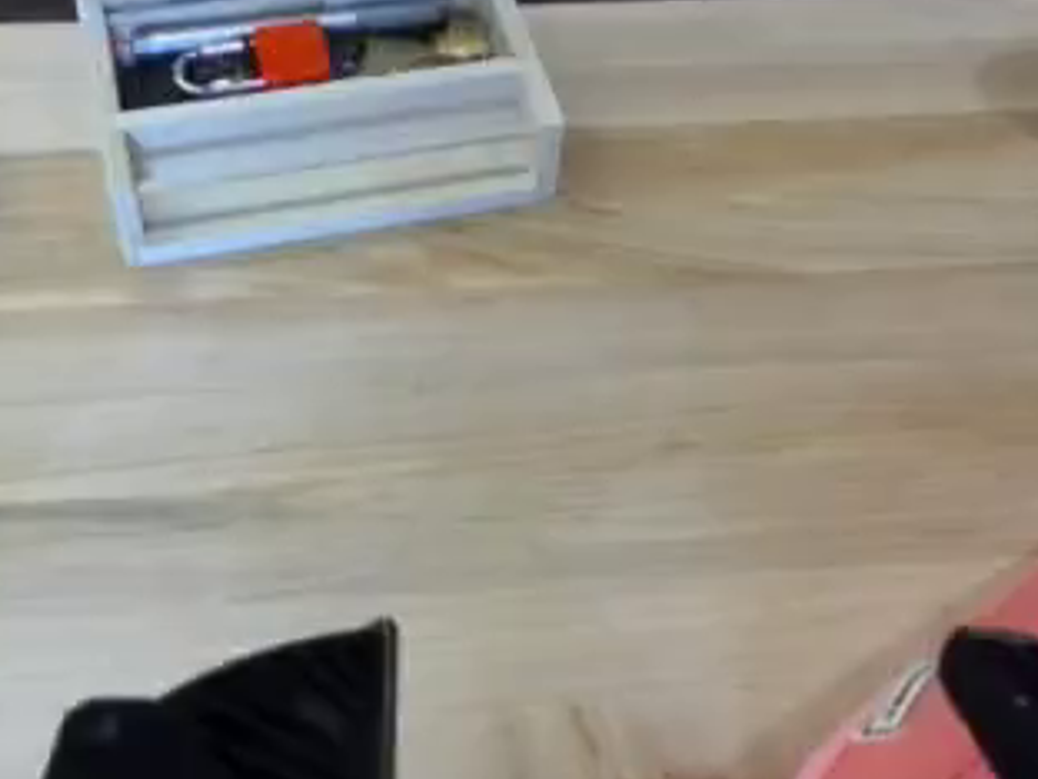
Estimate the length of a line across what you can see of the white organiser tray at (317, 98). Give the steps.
True size ≈ 17.4 cm
Edge pixels: (118, 106), (529, 40)
Size in pixels = √((529 − 118)² + (106 − 40)²) = 416 px
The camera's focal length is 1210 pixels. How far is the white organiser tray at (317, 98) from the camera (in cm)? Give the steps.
Depth = focal length × true size ÷ size in pixels = 1210 × 17.4 ÷ 416 = 50.6 cm
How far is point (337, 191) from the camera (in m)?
0.510
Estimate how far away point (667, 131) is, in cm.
54.3
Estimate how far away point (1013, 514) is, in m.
0.446
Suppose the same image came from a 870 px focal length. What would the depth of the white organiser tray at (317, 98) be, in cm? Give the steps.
Depth = focal length × true size ÷ size in pixels = 870 × 17.4 ÷ 416 = 36.4 cm
